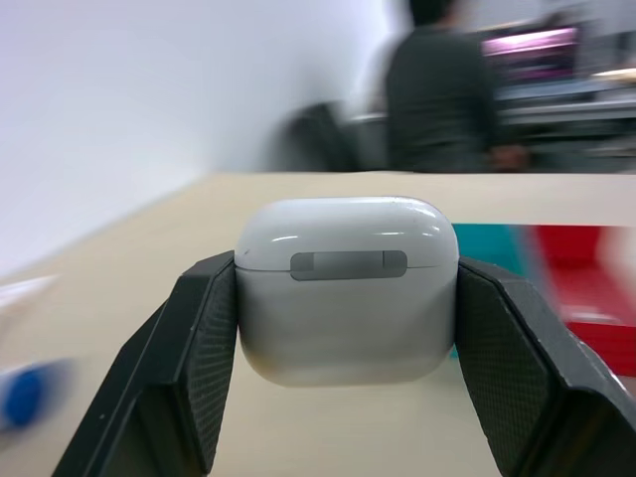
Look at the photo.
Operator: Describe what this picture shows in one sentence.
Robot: A black two-fingered gripper holds a glossy white earbud-style case above a pale table, with teal and red containers and a person in dark clothing blurred in the background.
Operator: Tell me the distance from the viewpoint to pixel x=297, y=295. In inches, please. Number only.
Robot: 3.4
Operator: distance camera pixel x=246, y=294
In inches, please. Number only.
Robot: 3.5
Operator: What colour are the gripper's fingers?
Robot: Black
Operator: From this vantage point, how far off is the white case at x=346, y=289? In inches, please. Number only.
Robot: 3.4
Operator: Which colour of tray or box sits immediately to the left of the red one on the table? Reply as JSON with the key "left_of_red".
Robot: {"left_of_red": "teal"}
